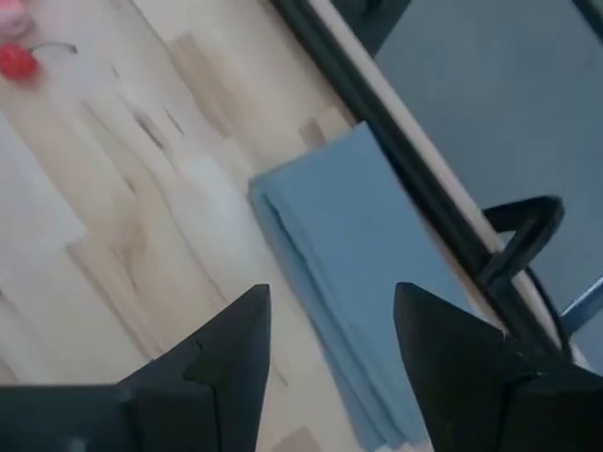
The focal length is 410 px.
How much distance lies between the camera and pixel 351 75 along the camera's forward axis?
336 millimetres

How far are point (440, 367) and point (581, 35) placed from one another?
183.1 cm

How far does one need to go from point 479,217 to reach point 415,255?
2.63 inches

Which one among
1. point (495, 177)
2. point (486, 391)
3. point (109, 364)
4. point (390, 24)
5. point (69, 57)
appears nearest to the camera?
point (486, 391)

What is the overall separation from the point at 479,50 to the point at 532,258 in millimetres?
1291

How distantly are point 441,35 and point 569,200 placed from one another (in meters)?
0.694

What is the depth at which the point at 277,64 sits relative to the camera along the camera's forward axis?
0.343 m

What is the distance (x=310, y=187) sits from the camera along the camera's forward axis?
0.310 metres

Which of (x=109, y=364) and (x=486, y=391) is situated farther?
(x=109, y=364)

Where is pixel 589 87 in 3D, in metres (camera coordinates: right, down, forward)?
(1.015, -0.489, 1.437)

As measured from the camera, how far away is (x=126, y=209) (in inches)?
12.13

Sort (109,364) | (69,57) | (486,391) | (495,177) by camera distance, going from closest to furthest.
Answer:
(486,391) < (109,364) < (69,57) < (495,177)

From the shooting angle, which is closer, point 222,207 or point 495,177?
point 222,207

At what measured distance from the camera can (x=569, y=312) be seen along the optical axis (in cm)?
130.8

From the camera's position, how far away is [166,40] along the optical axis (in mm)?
328

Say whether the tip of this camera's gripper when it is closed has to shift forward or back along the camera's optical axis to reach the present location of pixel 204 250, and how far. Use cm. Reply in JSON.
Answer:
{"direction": "forward", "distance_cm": 20.6}

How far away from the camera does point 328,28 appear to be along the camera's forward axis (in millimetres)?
338

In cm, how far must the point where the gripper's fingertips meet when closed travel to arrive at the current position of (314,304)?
21.3

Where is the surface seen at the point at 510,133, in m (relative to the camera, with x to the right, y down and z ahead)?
(0.691, -0.305, 1.352)

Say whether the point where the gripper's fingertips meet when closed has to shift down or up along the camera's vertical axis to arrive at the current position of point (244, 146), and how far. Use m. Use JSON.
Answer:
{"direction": "up", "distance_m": 0.083}

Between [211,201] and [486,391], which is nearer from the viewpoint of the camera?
[486,391]

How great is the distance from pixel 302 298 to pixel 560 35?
5.324 feet

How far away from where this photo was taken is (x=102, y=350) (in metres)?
0.293

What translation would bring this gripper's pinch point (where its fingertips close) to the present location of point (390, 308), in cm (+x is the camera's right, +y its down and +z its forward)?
(6.0, 4.5, 21.0)

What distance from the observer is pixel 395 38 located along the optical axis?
4.329 feet

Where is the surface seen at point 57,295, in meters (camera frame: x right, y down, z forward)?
(-0.178, 0.051, 0.292)

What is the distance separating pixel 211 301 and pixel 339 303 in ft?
0.321
